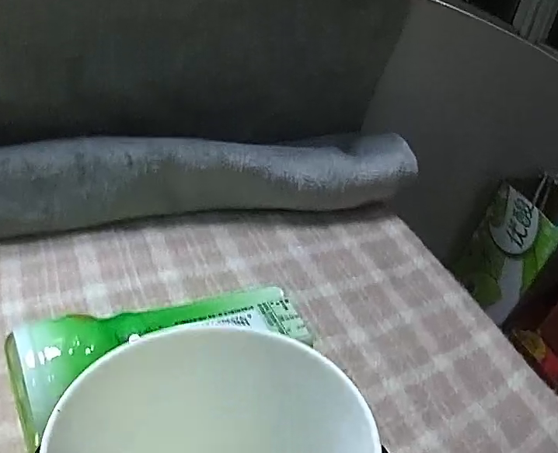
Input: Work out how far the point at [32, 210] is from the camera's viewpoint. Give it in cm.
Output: About 26.6 cm from the camera.
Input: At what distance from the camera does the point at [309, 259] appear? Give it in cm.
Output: Around 32.8 cm.
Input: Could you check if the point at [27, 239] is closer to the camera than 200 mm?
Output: No.
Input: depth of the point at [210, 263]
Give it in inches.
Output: Maybe 11.7 in.
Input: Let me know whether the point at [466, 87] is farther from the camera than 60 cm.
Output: No.
